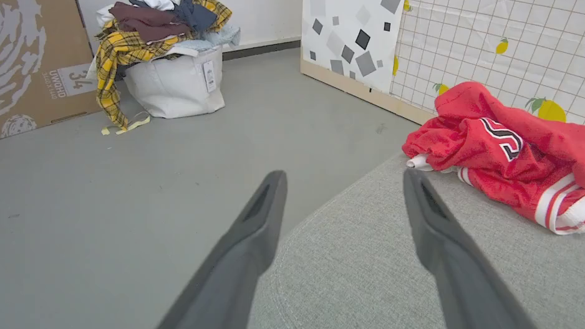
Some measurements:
the pale bag at (169, 83) ↔ the garment at (141, 20) distance (millimetres): 225
length (the pale bag) (millimetres): 339
closer one (the garment at (141, 20), the pale bag): garment
